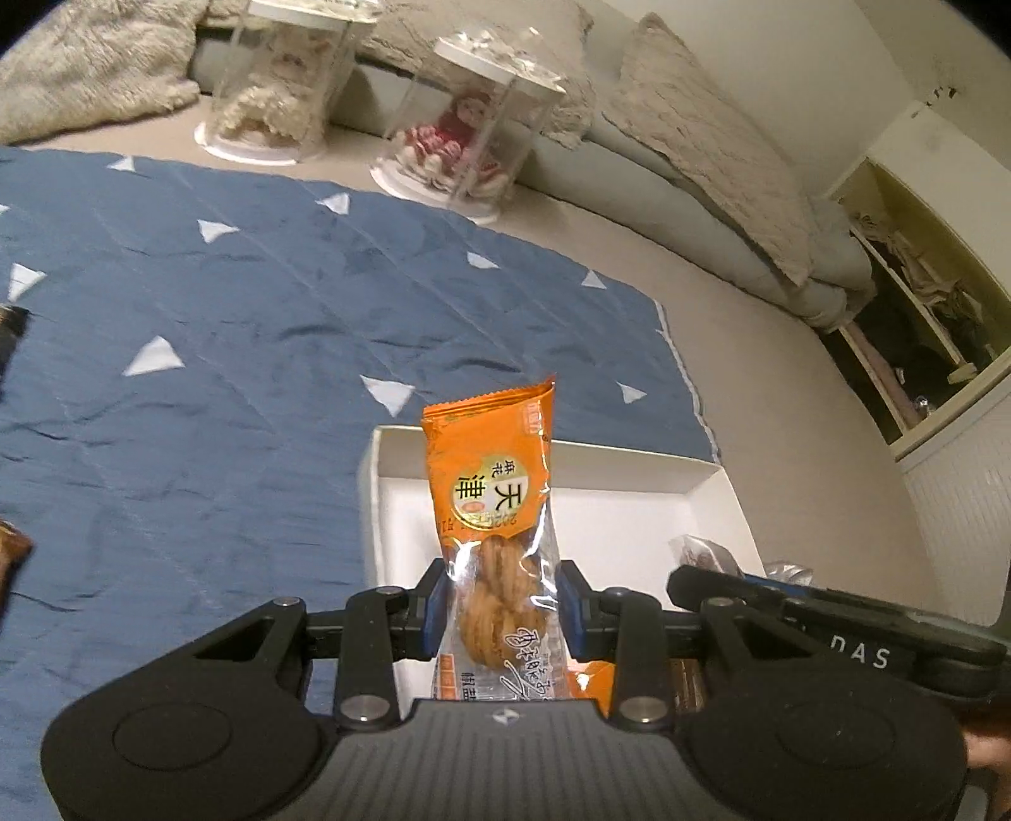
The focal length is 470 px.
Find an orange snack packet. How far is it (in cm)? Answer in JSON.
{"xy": [490, 446], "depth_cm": 15.2}
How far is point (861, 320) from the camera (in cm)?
115.9
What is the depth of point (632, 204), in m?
0.809
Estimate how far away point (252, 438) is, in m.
0.267
